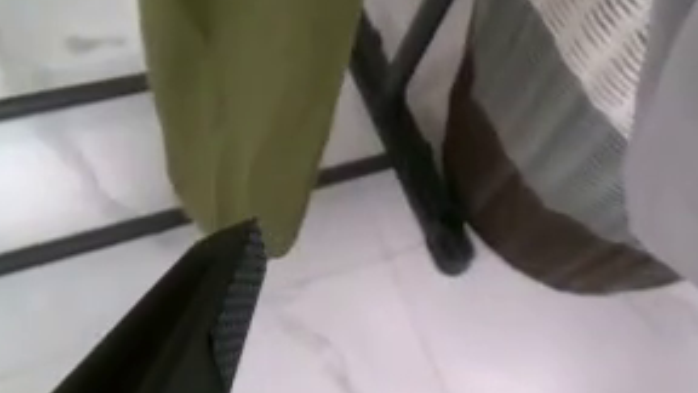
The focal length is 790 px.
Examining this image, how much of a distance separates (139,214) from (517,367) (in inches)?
15.80

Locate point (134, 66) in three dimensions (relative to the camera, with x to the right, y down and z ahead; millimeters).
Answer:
(-202, -124, 828)

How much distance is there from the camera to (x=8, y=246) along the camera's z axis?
749mm

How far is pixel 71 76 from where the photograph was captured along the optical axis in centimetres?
81.4

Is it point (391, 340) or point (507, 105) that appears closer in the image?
point (507, 105)

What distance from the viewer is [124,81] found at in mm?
819

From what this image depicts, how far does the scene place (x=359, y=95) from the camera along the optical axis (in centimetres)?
88.4

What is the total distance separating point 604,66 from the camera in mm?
529

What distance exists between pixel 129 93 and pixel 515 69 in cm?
38.4

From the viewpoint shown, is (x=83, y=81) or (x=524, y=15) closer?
(x=524, y=15)

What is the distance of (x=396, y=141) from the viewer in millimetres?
856

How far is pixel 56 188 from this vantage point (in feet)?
2.543

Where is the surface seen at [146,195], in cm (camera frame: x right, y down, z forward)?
(-18.5, 0.1, 79.0)

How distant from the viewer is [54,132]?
793mm

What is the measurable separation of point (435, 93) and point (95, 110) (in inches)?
13.31

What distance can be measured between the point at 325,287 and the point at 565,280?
10.01 inches

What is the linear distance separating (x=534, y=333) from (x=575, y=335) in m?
0.050

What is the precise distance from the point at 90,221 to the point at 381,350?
293mm

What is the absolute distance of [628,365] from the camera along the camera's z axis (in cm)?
83.1

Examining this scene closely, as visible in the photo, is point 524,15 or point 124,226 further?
point 124,226

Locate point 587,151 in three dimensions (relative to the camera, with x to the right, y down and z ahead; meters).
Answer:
(0.190, -0.036, 0.610)
